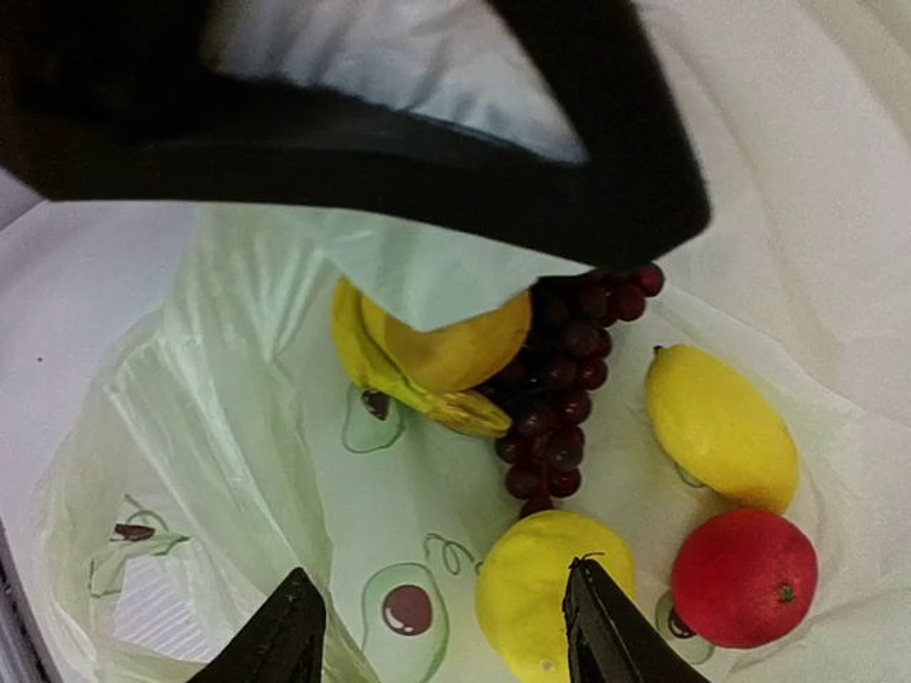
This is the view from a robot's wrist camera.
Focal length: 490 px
With the picture turned half a revolution, where would the red apple lie relative to the gripper, right or left?
Left.
If a scanner read the photo column by column starting from the right, which would it reach first: the banana or the yellow lemon?
The yellow lemon.
If the robot visits the banana first and then the red apple, which way does it travel between them, left or right?
Right.
